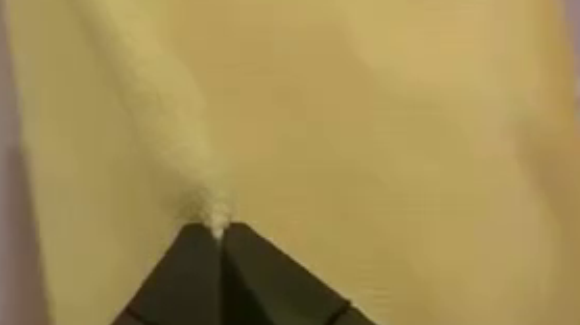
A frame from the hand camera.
Query: In this picture, how far from the camera is pixel (305,86) (centimeters)?
Result: 17.6 cm.
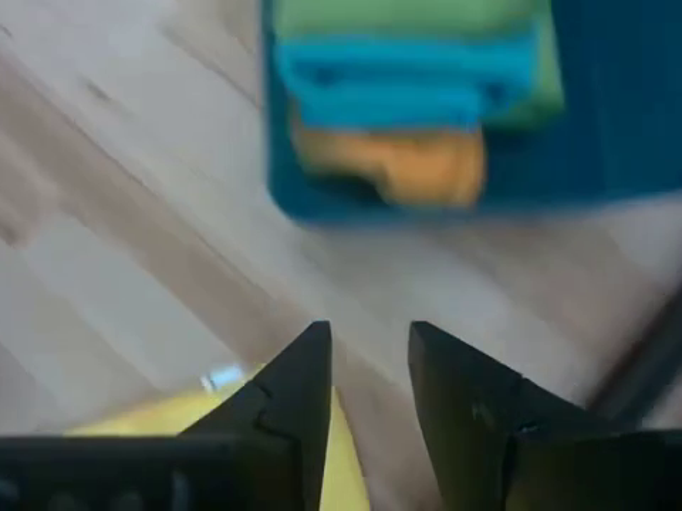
Query: In this picture, how far from the camera is the bin at (635,115) (centimeters)?
Result: 24.4 cm.
